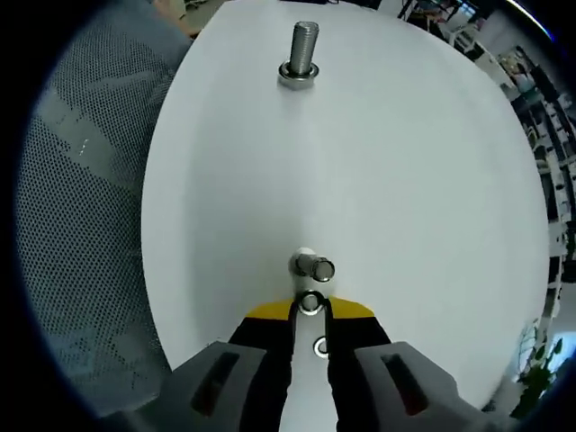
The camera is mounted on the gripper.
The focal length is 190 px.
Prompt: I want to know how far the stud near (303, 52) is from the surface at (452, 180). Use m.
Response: 0.203 m

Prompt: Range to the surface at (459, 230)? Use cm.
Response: 15.6 cm

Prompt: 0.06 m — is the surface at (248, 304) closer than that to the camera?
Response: nope

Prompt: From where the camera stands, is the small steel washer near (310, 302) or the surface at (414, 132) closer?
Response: the small steel washer near (310, 302)

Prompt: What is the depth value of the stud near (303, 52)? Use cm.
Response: 11.5 cm

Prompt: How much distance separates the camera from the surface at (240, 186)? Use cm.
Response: 13.5 cm

